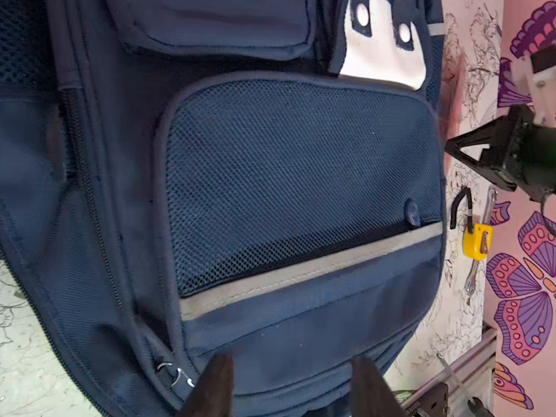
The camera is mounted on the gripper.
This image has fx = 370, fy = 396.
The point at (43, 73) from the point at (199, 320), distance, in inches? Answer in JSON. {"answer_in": 5.2}
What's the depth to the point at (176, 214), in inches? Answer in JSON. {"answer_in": 6.9}
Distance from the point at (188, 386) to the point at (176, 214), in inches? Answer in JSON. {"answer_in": 3.1}
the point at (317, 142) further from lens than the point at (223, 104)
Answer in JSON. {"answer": true}
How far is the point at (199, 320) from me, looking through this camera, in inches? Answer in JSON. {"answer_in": 7.2}
